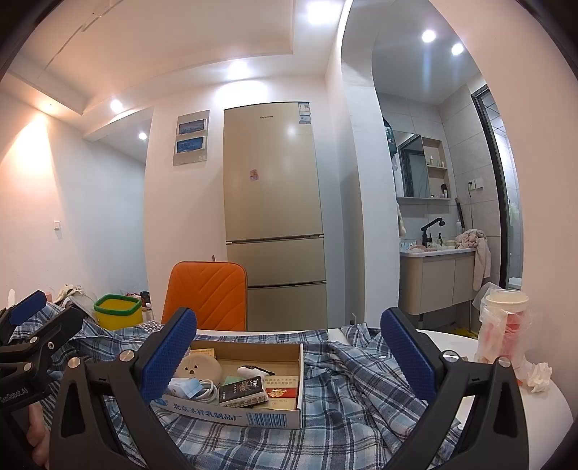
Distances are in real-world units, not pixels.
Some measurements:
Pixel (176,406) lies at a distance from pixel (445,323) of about 230.6cm.
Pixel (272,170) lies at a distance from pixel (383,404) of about 115.5cm.
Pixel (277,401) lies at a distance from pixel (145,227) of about 194.8cm.
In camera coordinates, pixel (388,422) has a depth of 18.3cm.
